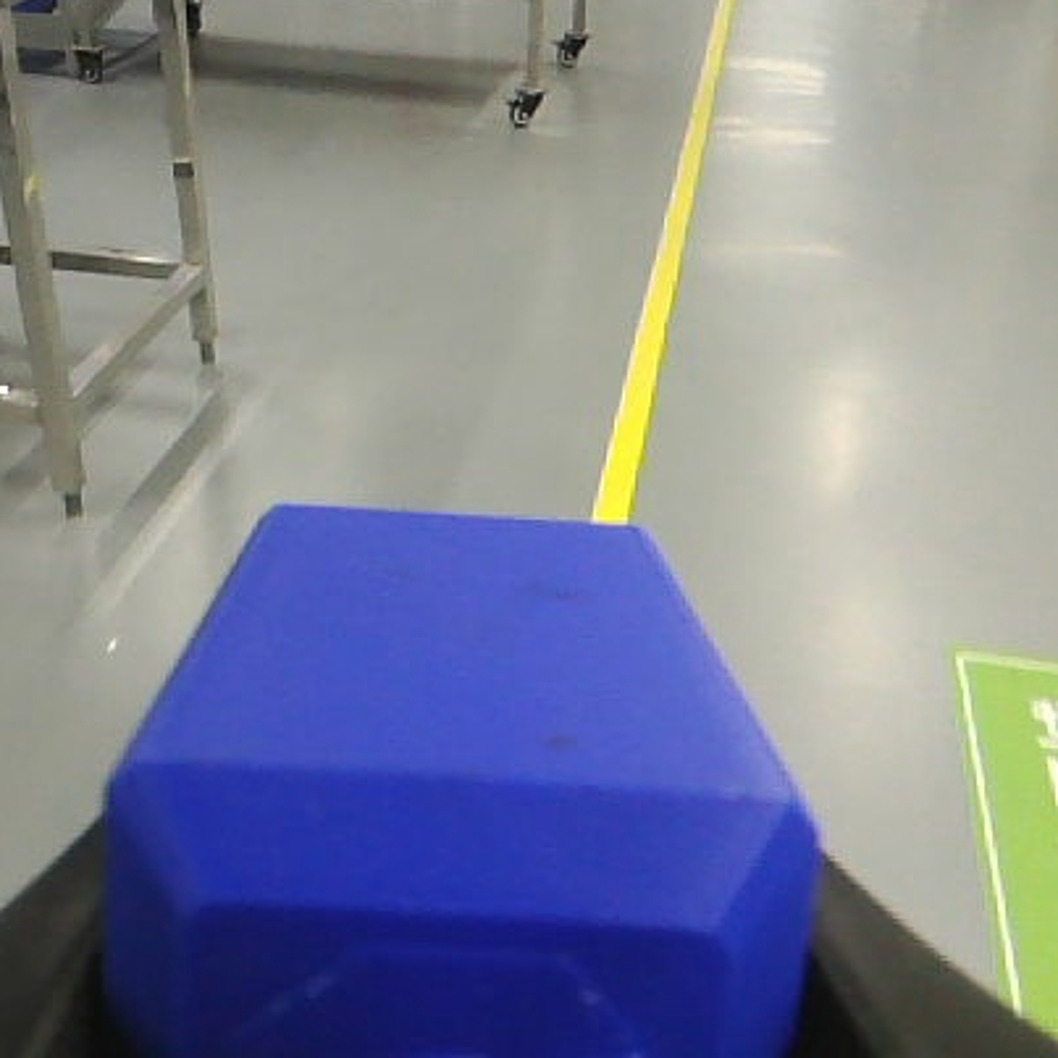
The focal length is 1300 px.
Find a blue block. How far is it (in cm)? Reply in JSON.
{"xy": [455, 799], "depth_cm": 8.5}
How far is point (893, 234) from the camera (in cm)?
313.0
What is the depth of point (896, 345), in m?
2.607
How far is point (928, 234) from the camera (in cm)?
313.5
